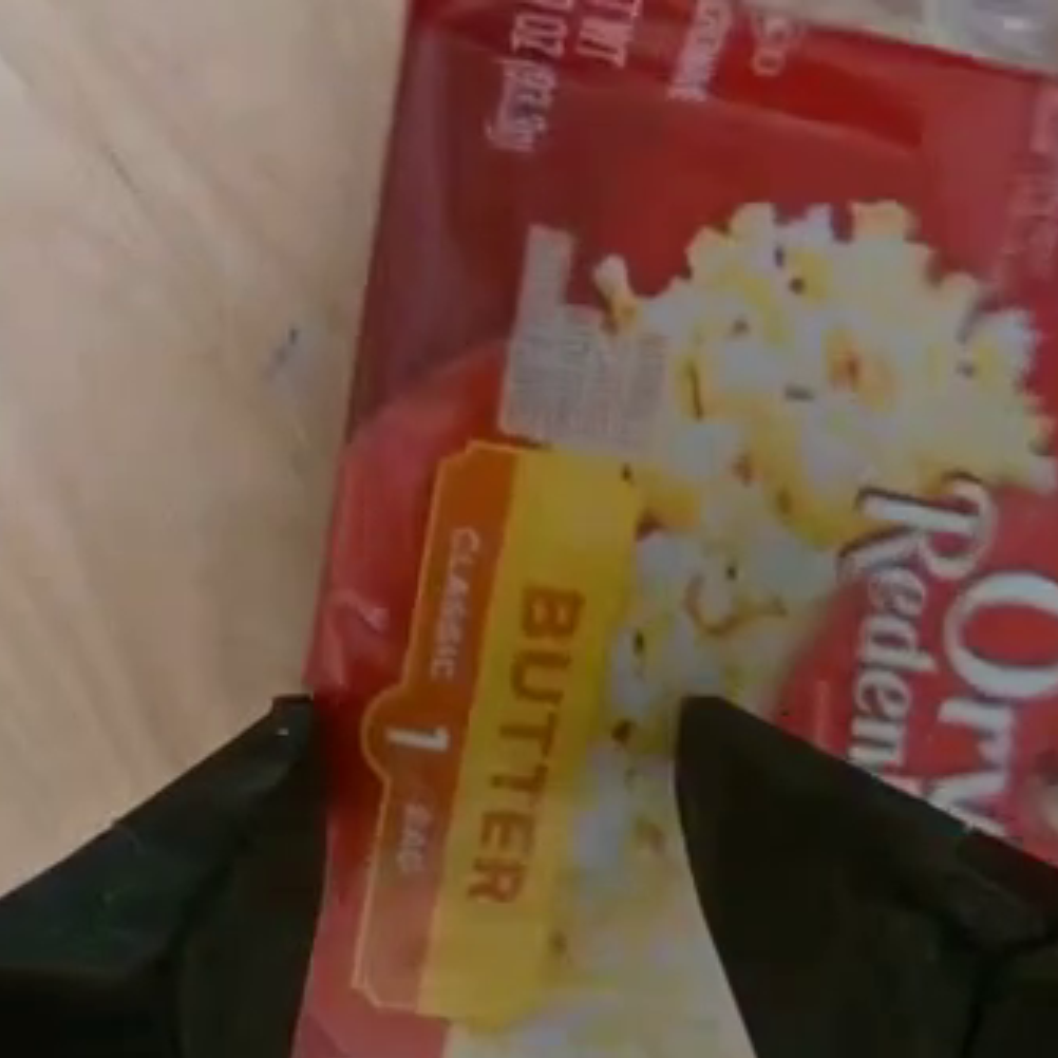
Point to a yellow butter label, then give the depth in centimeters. column 508, row 745, 10.6 centimetres
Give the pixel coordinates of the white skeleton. white skeleton not found
